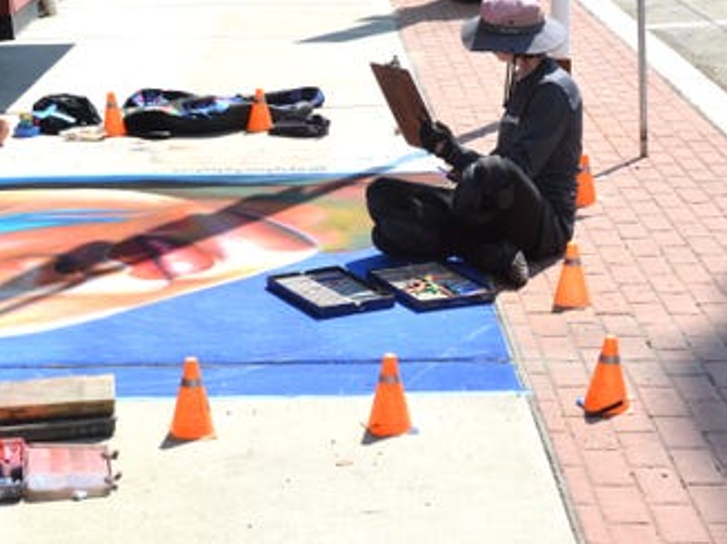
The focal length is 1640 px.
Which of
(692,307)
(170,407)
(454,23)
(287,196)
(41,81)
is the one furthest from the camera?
(454,23)

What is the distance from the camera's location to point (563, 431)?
18.1 feet

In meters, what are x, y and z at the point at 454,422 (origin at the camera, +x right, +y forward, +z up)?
(0.31, 5.60, -0.52)

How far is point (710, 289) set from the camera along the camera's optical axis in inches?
277

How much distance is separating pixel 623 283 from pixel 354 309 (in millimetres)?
1231

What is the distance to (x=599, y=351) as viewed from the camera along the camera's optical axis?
6322mm

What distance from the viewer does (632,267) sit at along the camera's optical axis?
290 inches

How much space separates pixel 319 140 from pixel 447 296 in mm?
3235

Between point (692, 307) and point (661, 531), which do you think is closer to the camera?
point (661, 531)

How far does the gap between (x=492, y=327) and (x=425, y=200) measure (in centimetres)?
99

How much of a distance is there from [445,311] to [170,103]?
14.0 feet

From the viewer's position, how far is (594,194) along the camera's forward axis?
844 cm

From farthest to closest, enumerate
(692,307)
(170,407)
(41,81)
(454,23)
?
(454,23) → (41,81) → (692,307) → (170,407)

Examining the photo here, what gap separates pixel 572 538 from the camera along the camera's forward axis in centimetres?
472

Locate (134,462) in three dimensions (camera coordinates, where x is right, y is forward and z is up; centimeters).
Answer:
(-74, 527, -62)

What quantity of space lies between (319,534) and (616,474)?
1.03 m

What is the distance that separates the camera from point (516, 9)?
7119 mm

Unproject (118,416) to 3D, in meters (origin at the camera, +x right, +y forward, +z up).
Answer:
(-0.84, 5.65, -0.50)

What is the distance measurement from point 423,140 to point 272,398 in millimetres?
1876

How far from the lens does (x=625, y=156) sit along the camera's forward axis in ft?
30.9

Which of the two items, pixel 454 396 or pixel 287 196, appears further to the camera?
pixel 287 196

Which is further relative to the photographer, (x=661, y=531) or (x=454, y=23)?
(x=454, y=23)

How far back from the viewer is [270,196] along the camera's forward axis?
8.61 metres
